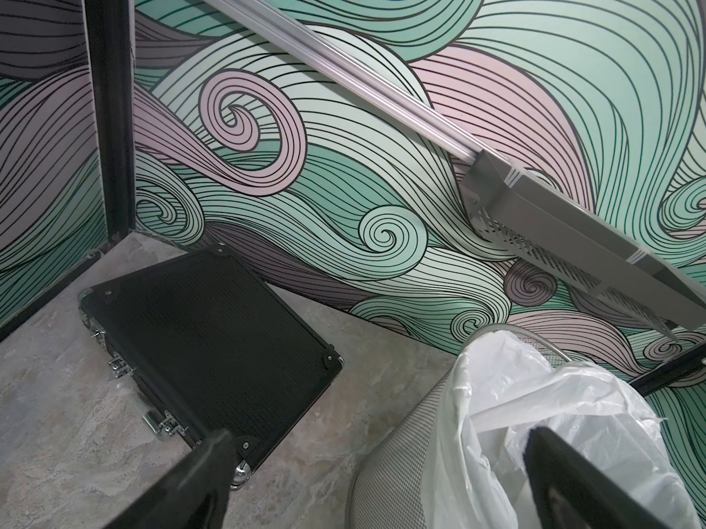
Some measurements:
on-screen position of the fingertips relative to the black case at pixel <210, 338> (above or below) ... below
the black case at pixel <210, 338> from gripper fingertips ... 0.388 metres
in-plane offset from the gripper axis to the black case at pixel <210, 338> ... left by 0.231 metres, then down by 0.172 metres
